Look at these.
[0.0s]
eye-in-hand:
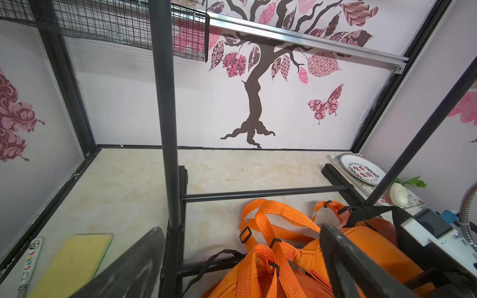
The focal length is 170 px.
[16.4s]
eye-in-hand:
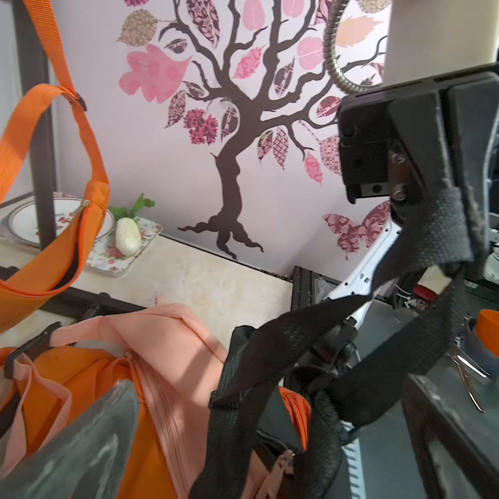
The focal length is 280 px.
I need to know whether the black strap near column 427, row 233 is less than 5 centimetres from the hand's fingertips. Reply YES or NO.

NO.

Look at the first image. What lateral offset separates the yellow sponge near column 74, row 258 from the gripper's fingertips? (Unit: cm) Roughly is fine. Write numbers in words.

Twenty-nine centimetres left.

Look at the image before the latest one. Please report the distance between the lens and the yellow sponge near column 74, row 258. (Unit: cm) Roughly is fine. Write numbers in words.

Thirty centimetres.

